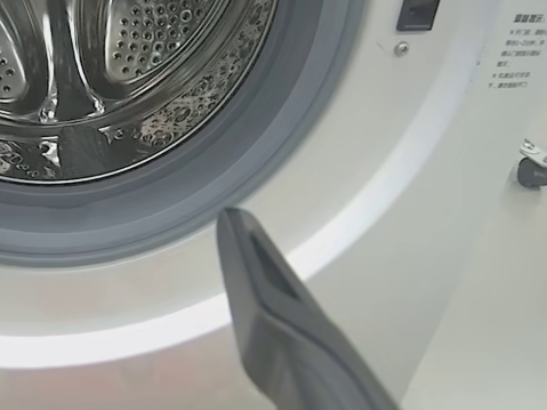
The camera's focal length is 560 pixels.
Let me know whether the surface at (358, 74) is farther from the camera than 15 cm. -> Yes
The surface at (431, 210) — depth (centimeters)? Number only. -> 38.6
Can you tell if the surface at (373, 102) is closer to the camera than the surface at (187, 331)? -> Yes
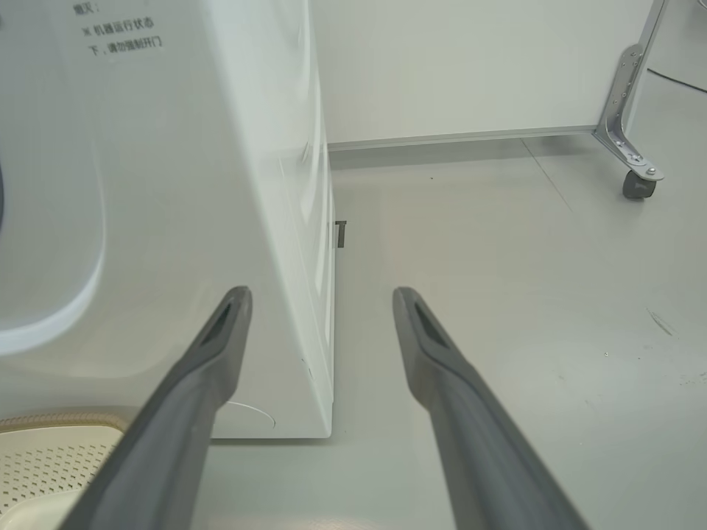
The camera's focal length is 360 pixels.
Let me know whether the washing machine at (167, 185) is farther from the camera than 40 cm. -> No
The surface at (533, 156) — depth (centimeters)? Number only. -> 88.2
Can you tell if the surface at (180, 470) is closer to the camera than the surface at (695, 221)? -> Yes
